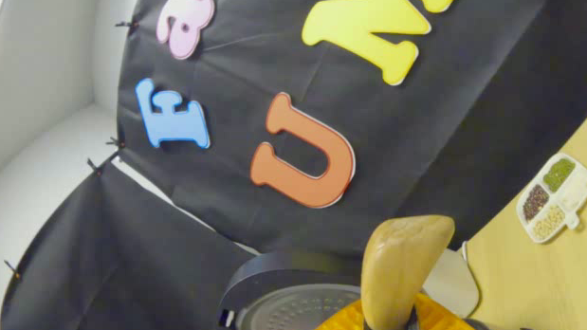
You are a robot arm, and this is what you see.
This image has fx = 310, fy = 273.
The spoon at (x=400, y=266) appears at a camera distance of 0.097 m.
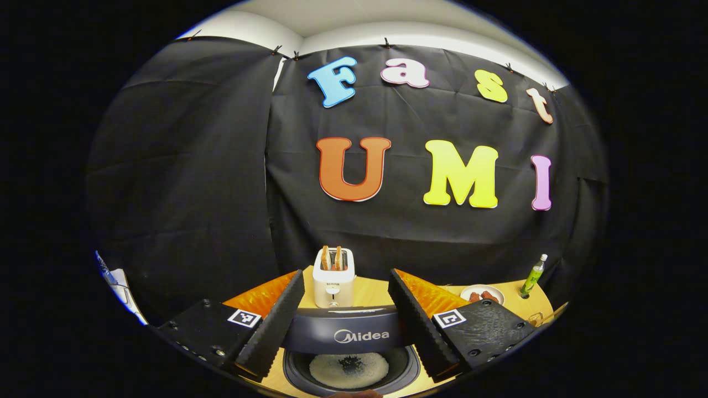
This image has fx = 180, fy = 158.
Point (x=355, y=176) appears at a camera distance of 0.678 m.
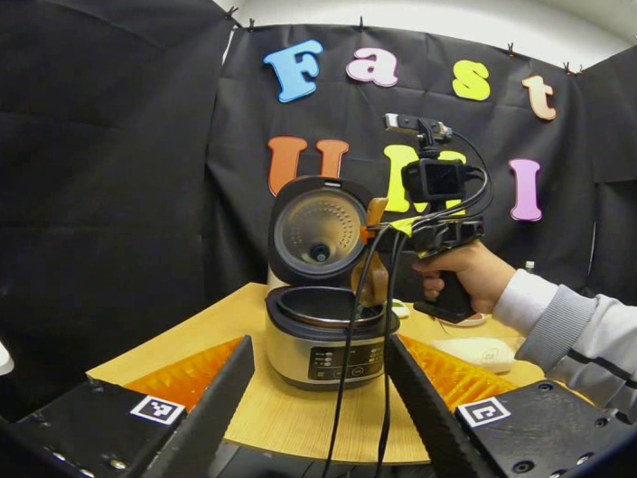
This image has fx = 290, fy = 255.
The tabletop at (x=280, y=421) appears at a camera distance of 0.330 m.
